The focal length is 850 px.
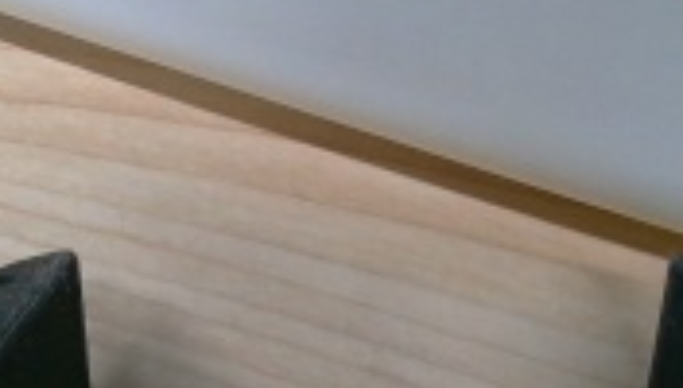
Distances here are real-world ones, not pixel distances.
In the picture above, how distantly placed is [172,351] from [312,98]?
38mm

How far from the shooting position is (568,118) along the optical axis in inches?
4.16

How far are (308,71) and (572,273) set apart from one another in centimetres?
4.5

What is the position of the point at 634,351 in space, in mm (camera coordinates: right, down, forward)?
(38, 21, 110)

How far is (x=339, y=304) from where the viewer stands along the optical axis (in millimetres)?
112

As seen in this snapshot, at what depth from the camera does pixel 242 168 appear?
124 mm

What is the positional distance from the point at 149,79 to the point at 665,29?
0.074 metres

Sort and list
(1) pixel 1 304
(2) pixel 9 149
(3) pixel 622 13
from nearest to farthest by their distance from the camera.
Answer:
(1) pixel 1 304 < (3) pixel 622 13 < (2) pixel 9 149

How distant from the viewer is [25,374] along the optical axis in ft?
0.233

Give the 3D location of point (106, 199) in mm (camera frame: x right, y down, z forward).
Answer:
(-33, 1, 119)

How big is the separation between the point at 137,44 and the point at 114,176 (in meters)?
0.019

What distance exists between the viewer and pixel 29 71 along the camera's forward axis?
132mm

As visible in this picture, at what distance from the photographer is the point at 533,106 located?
0.348 ft

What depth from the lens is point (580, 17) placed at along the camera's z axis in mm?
101

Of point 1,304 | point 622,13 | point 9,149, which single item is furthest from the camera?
point 9,149

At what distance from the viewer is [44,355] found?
77 millimetres

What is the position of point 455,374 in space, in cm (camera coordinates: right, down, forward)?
(1.5, 2.3, 10.7)

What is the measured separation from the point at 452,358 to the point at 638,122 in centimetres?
3.7

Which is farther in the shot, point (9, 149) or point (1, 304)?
point (9, 149)

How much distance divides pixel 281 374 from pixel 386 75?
0.131 feet

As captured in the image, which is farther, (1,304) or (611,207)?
(611,207)

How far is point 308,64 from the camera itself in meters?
0.111
